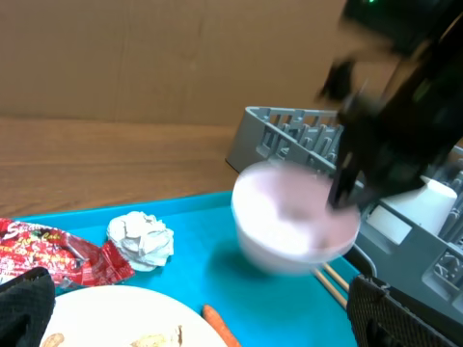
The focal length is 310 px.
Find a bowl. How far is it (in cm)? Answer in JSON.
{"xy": [295, 234], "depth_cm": 33.4}
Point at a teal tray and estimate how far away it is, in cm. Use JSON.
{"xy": [279, 309], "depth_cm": 31.4}
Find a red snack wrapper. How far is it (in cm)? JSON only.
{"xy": [25, 246], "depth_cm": 27.9}
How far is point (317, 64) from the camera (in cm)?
77.2
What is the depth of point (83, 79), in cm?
56.0
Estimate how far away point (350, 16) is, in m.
0.231
